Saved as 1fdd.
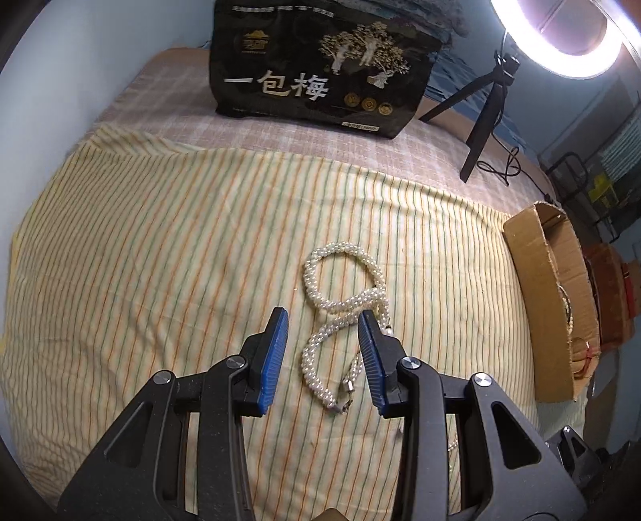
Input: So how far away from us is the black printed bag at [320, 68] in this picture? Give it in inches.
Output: 8.1 inches
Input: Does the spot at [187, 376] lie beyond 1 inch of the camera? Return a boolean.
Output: True
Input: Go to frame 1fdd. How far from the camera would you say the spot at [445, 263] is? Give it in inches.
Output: 8.8 inches
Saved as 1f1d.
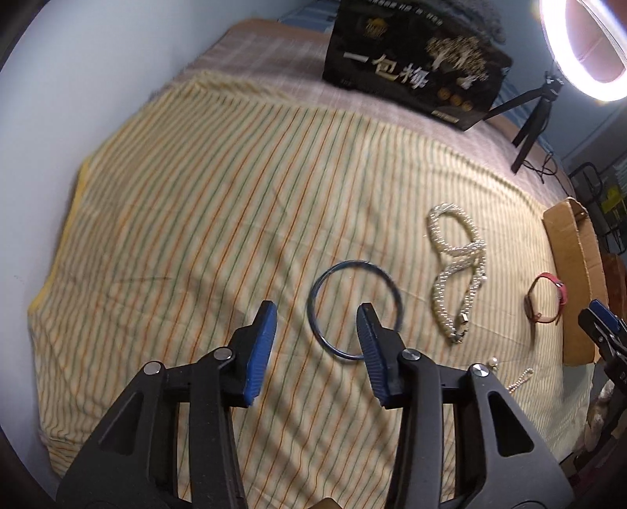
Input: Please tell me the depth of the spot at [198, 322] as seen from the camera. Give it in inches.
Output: 5.6 inches
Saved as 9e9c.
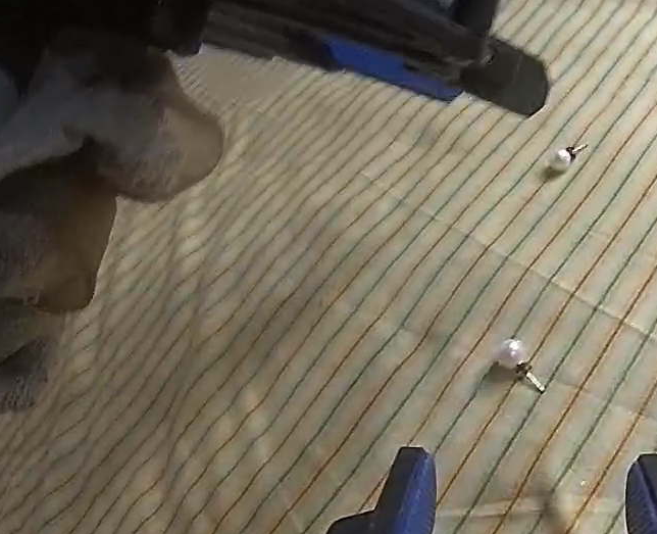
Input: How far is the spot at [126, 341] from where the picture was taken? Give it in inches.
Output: 10.5 inches
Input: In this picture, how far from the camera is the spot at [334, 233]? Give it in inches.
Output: 9.7 inches
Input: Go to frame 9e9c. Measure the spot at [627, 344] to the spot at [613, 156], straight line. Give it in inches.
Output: 3.2 inches
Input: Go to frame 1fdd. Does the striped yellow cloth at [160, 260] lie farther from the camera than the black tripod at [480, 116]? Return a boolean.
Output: False
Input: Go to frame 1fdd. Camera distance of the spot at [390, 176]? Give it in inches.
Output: 9.7 inches
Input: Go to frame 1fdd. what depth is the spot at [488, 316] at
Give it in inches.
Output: 8.4 inches
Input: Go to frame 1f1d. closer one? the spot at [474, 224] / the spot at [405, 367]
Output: The spot at [405, 367]
